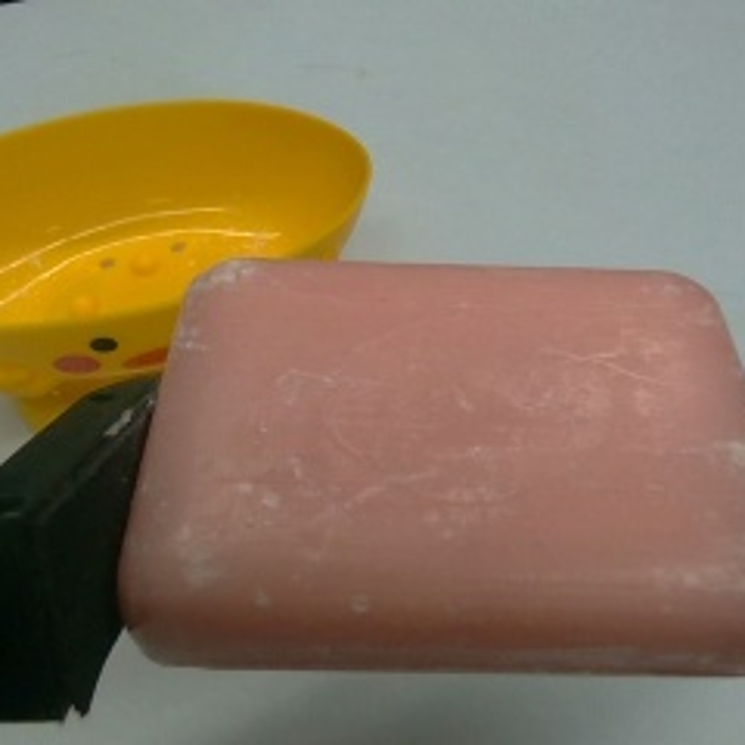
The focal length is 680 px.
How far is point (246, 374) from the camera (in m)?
0.079
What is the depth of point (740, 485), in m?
0.074
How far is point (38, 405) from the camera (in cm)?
18.2
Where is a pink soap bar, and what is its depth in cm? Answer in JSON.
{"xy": [464, 488], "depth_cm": 7.2}
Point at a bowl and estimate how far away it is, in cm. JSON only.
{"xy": [20, 259], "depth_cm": 18.5}
